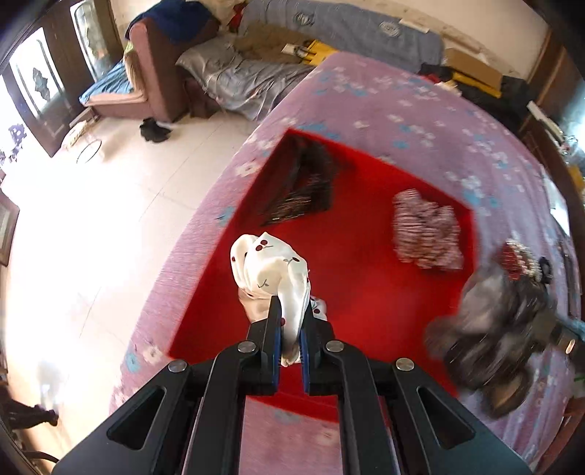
[request] Need to know the nearer one: point [204, 310] or point [399, 205]. Reply in plain English.
[reply] Point [204, 310], I think.
[request] Need to know the nearer one: point [229, 139] or point [395, 131]. Reply in plain English.
[reply] Point [395, 131], I think.
[request] Need to know the nearer one: point [342, 331] or point [390, 79]. Reply in plain English.
[reply] Point [342, 331], I think.
[request] Distance of point [236, 103] from the lens? In centimeters, please. Reply in plain English.
[reply] Roughly 112.6 cm.
[request] What distance separates point [395, 131] from point [390, 79]? In centimeters, please. Reply in plain English.
[reply] Around 25.0 cm.
